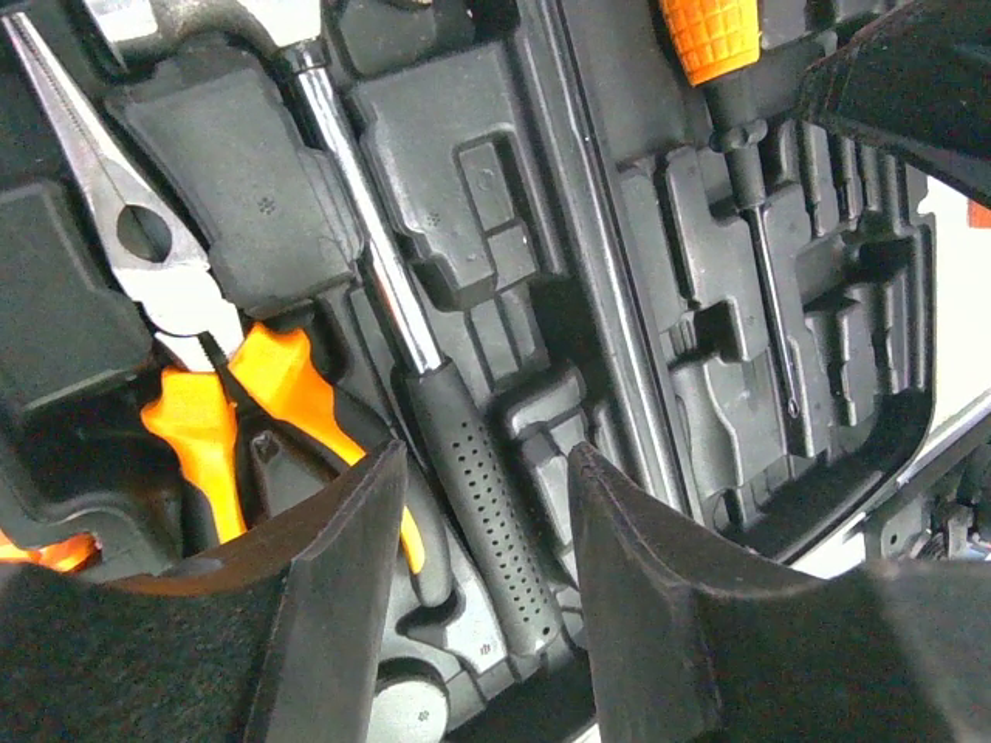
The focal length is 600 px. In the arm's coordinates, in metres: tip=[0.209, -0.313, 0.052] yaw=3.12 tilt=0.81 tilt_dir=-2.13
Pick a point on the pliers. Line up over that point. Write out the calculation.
Pliers: pixel (160, 267)
Where the gripper would land: (451, 434)
Gap right in the picture ≈ -0.067 m
Gap up in the picture ≈ 0.046 m
Picture right, in the arm's axes = (cos(yaw), sin(yaw)) = (cos(3.12), sin(3.12)) = (-1.000, 0.022)
Picture up, in the arm's axes = (-sin(yaw), cos(yaw)) = (-0.022, -1.000)
Move = gap right × picture right + gap up × picture up = -0.067 × (-1.000, 0.022) + 0.046 × (-0.022, -1.000) = (0.066, -0.047) m
Target = tip + move = (0.209, -0.313) + (0.066, -0.047) = (0.275, -0.360) m
Length of the move = √(0.066² + (-0.047)²) = 0.081 m
Already lined up (within 0.02 m)? 0.081 ≥ 0.02, so no
